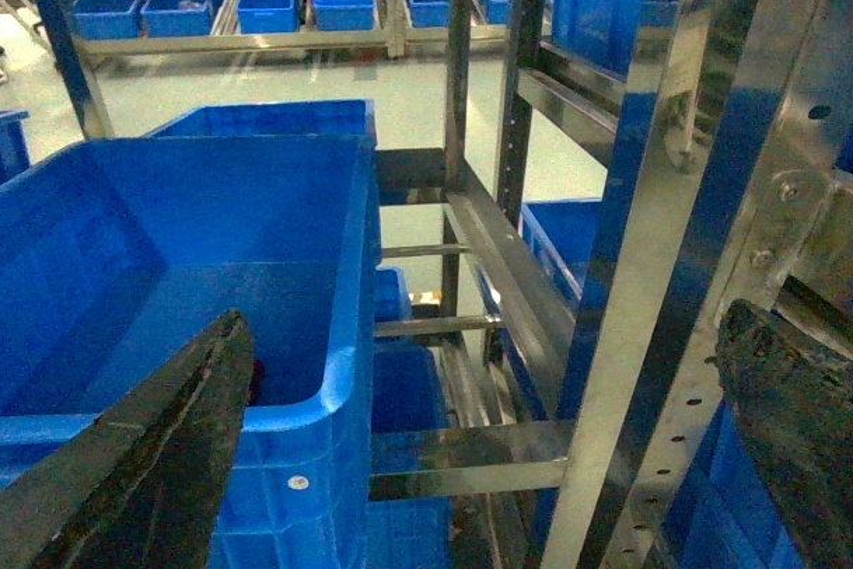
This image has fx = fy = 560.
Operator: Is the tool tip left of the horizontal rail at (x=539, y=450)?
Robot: Yes.
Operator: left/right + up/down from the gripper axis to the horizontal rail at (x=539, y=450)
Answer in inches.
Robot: 3.6 inches to the right, 12.6 inches down.
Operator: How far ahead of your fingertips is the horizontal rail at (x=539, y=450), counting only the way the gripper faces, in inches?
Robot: Approx. 10.0 inches.
